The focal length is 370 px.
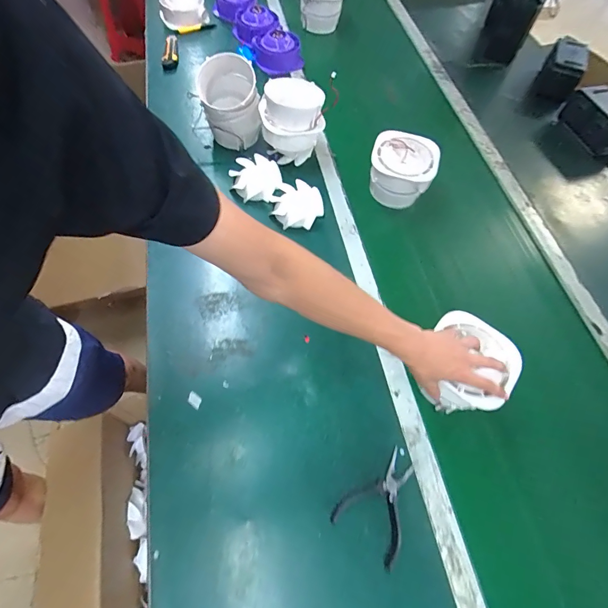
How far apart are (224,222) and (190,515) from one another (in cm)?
44.8

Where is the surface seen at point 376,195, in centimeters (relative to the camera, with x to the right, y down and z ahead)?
(17.1, -25.4, 86.3)

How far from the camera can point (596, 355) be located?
0.681m

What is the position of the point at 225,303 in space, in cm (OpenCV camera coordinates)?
(-14.9, -0.2, 69.1)

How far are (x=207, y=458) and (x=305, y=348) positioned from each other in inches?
9.56

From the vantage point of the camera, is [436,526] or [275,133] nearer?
[436,526]

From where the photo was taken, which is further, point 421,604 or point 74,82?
point 421,604

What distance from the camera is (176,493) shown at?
0.545 m

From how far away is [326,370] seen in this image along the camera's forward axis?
25.58 inches

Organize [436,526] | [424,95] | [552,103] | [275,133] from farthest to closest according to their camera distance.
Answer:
[424,95] → [552,103] → [275,133] → [436,526]

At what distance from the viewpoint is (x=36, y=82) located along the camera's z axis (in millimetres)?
192

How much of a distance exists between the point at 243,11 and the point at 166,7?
23.0cm

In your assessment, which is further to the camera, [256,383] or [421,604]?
[256,383]

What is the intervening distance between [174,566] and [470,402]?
0.475 metres

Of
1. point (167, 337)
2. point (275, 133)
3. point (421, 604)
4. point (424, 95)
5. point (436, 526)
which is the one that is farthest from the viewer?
point (424, 95)

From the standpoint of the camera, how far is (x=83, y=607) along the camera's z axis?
716mm

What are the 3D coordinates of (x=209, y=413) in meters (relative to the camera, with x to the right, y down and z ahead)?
(-0.155, 0.178, 0.599)

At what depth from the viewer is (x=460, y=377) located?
20.52 inches

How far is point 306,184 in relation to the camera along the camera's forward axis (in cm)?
82.7

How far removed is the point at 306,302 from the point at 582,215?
851 mm

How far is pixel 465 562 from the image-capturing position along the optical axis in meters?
0.522

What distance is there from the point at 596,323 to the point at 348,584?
2.170 feet

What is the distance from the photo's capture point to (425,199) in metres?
1.004
